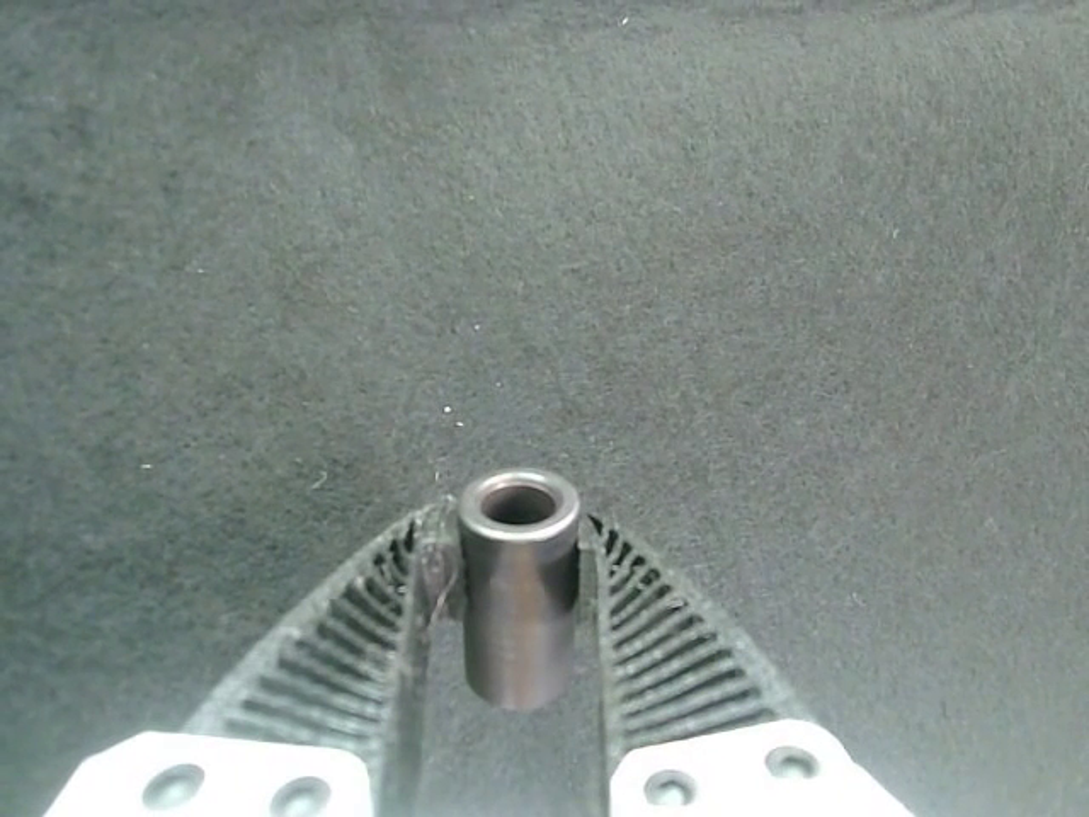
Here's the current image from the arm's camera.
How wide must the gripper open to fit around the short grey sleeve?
1.8 cm
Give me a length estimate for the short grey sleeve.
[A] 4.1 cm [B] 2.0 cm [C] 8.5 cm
A
